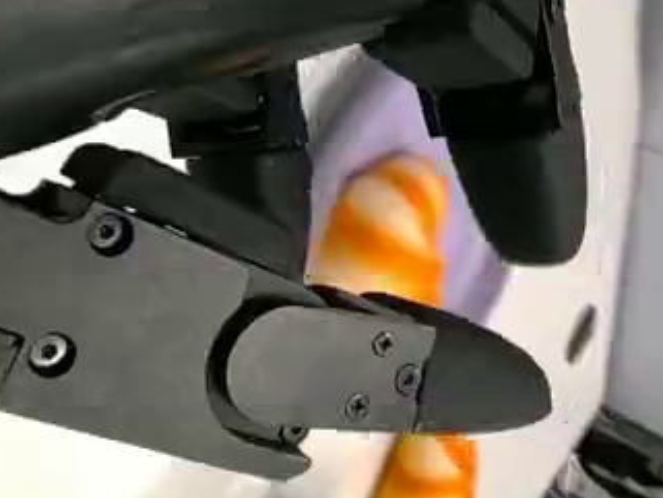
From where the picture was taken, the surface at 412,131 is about 330 mm away.
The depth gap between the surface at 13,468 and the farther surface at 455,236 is 153 mm.
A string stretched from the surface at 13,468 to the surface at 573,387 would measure 532 mm.
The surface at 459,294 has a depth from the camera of 426 mm.
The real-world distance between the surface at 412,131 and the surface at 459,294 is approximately 125 mm.
